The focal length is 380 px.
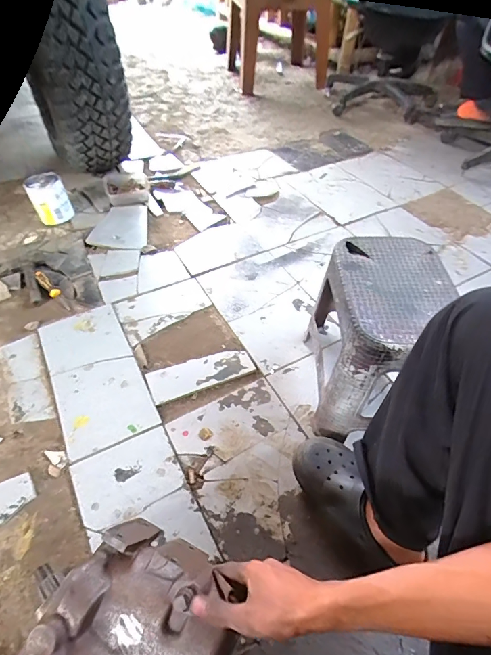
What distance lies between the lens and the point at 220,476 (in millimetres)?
734

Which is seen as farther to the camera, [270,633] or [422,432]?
[422,432]

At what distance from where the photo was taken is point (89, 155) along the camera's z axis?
1.261 m

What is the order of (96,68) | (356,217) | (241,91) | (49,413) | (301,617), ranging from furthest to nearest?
(241,91) → (356,217) → (96,68) → (49,413) → (301,617)

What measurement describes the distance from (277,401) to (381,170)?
1.152 meters

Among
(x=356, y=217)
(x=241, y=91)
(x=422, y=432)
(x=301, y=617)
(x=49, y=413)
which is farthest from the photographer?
(x=241, y=91)

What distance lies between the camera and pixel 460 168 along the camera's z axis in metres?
1.466

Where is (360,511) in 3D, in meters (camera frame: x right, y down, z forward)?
(0.184, 0.294, 0.603)

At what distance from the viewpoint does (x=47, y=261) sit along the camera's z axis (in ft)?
3.705

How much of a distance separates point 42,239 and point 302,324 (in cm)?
88.6

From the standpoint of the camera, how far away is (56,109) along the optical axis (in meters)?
1.102

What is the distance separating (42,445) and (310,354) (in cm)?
61.5

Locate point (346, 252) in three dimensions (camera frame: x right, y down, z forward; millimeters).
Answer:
(190, -142, 711)

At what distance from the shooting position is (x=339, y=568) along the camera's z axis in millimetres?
629

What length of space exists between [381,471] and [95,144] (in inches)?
49.51

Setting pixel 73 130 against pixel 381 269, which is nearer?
pixel 381 269

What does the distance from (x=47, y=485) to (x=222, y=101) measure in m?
2.020

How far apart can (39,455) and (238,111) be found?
182.5cm

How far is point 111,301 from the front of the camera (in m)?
1.029

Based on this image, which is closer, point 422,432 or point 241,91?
point 422,432

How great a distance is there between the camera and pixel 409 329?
23.25 inches

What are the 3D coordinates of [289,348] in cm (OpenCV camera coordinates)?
(11.0, 5.1, 93.9)

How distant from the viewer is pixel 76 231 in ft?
4.083
